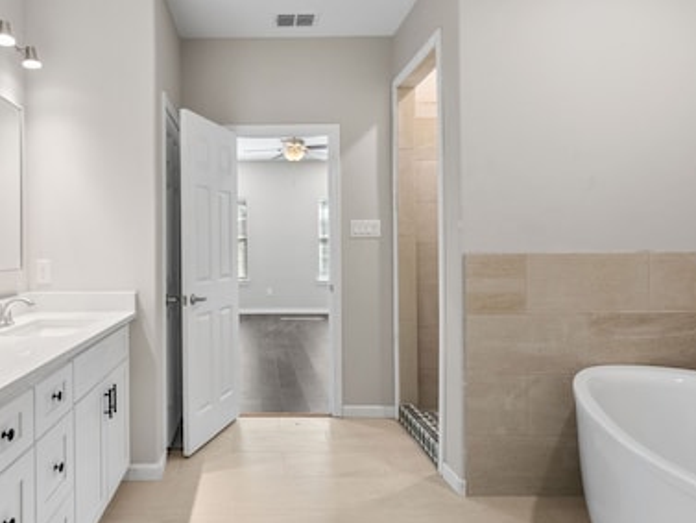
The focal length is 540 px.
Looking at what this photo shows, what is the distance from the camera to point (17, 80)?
2436 millimetres

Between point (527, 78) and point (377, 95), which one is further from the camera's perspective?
point (377, 95)

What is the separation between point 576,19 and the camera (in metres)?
2.83

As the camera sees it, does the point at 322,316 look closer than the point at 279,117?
No

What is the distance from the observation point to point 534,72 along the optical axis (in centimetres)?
279

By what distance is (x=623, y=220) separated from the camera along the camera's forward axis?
2885 mm

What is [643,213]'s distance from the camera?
9.51ft

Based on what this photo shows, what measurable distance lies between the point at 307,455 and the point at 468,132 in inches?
78.4

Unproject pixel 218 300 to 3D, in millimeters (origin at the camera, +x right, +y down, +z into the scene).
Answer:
(-846, 251, 3424)

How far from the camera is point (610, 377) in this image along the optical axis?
2.72m

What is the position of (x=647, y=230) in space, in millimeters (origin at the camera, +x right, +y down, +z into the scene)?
(1402, -157, 2908)

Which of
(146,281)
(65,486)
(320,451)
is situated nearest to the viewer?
(65,486)

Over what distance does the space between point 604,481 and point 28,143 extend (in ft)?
9.55

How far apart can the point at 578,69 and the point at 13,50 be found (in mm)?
2754

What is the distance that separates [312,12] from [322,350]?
4.07 meters

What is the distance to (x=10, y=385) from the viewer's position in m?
1.22

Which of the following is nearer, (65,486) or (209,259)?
(65,486)

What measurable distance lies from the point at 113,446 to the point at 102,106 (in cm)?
167

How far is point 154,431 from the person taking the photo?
273cm

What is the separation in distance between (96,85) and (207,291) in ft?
4.42

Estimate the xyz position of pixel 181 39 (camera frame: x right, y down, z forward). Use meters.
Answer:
(-1.18, -1.58, 3.66)

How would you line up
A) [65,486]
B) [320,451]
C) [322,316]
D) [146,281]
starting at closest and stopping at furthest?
[65,486]
[146,281]
[320,451]
[322,316]

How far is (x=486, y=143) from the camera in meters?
2.76
